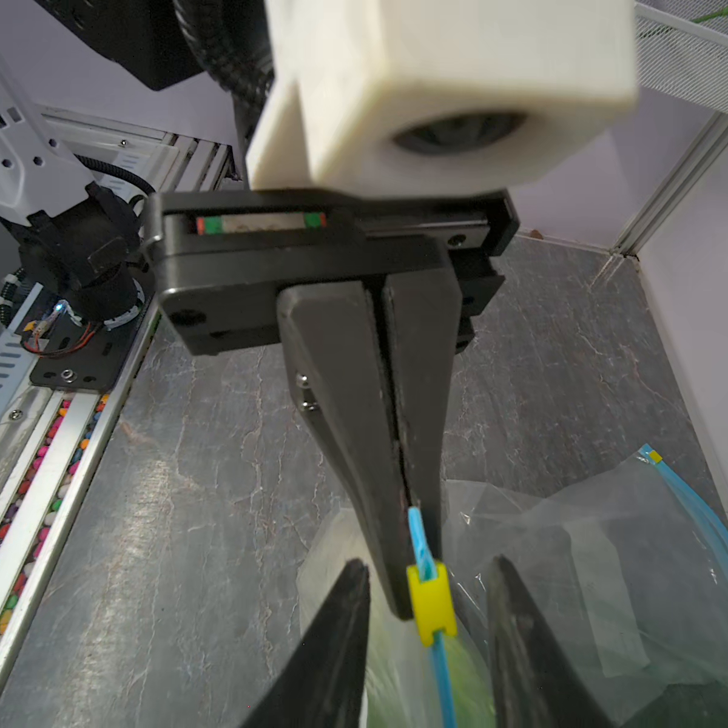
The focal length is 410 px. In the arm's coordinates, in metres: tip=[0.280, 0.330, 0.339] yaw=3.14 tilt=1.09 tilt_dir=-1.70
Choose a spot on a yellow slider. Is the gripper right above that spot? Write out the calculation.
Yellow slider: pixel (431, 605)
Going straight down, the gripper lands at: (424, 587)
Offset right in the picture ≈ 0.001 m
Offset up in the picture ≈ -0.003 m
Picture right, in the arm's axes = (cos(yaw), sin(yaw)) = (cos(3.14), sin(3.14)) = (-1.000, 0.002)
Picture up, in the arm's axes = (-sin(yaw), cos(yaw)) = (-0.002, -1.000)
Move = offset right · picture right + offset up · picture up = 0.001 · (-1.000, 0.002) + (-0.003) · (-0.002, -1.000) = (-0.001, 0.003) m
New position = tip + move = (0.280, 0.330) + (-0.001, 0.003) = (0.279, 0.333) m
Length of the move = √((-0.001)² + 0.003²) = 0.003 m
Lined up (within 0.02 m)? 0.003 < 0.02, so yes
